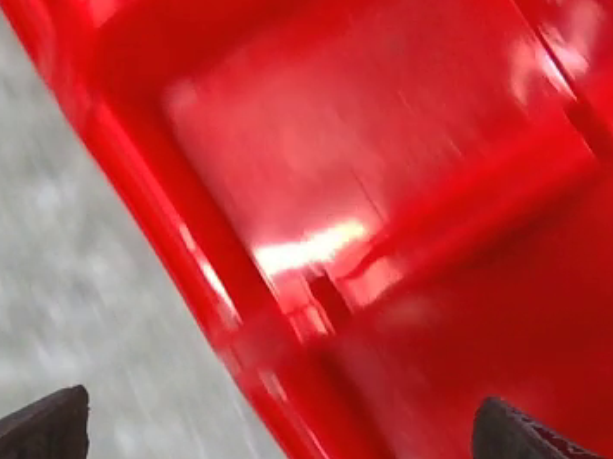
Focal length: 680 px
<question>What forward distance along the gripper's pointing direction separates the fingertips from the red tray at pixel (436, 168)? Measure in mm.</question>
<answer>142</answer>
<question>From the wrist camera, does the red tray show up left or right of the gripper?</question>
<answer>right</answer>
